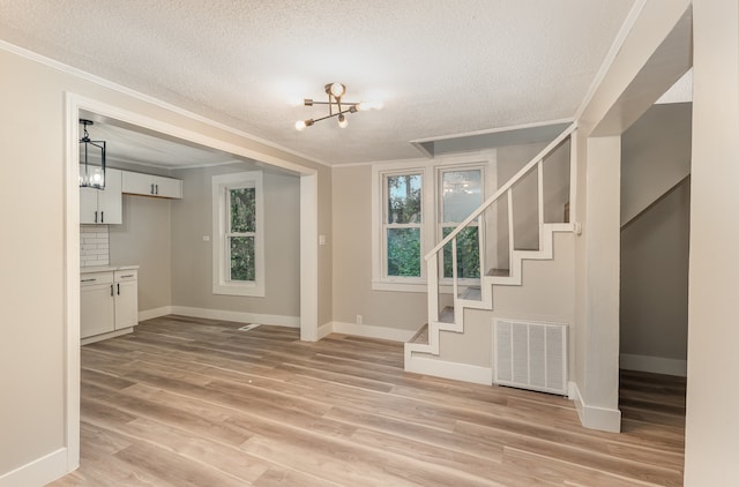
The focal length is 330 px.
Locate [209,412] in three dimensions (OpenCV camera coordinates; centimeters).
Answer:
(-126, 133, 260)

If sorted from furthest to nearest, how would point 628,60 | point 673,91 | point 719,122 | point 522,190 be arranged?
point 522,190
point 673,91
point 628,60
point 719,122

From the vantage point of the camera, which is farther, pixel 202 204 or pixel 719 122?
pixel 202 204

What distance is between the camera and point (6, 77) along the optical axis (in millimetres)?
1720

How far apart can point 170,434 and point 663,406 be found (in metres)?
3.77

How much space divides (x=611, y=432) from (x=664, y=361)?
5.42 ft

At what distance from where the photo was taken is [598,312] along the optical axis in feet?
7.62

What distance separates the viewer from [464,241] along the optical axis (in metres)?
4.01

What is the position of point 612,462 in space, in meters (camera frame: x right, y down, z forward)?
(1.47, 1.32, 1.99)

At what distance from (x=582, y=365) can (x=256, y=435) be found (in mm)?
2446

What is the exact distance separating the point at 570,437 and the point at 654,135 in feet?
7.64

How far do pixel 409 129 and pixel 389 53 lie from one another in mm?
1343

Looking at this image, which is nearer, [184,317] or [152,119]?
[152,119]

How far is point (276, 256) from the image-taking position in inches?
200

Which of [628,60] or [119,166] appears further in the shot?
[119,166]

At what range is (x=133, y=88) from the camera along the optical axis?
7.39 ft

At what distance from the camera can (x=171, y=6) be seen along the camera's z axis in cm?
147

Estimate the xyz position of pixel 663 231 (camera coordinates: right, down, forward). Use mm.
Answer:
(2952, -122, 3311)

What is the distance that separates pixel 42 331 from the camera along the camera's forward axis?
1.85 m

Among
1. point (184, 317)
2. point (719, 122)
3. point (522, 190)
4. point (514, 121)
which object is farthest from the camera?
point (184, 317)

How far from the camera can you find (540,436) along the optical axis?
225cm

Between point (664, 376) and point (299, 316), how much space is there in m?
4.32

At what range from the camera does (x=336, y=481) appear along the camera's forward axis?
72.9 inches
